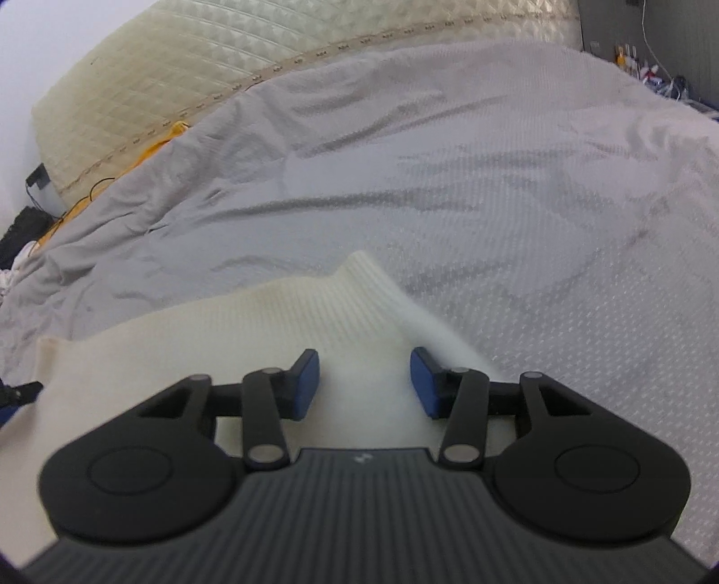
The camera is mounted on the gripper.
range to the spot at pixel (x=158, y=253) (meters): 0.391
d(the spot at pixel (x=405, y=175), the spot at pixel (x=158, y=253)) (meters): 0.337
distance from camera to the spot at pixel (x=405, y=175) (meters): 0.335
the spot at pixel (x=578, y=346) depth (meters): 0.146
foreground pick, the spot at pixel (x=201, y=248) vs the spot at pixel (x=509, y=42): spot at pixel (x=201, y=248)
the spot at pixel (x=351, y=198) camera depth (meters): 0.322
